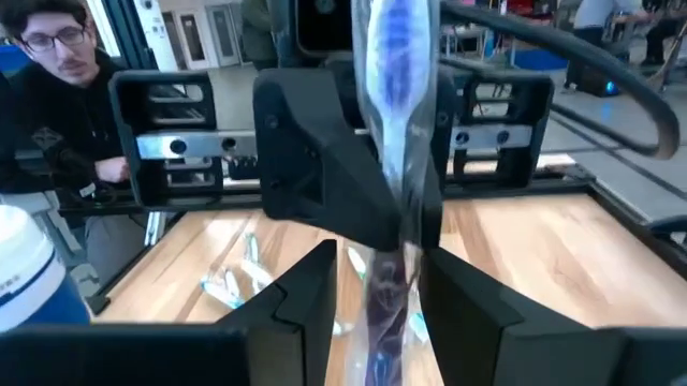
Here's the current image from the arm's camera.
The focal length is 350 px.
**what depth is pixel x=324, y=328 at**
8.0 cm

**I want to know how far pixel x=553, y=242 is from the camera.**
47.8 cm

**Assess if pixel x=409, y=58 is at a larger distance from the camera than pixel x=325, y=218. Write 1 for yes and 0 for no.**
0

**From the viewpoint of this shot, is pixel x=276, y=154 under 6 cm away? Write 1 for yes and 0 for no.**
0

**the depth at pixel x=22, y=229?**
22.2 cm

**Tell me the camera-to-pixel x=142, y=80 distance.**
13.5 cm

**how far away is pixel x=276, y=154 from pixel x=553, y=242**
47.4 cm

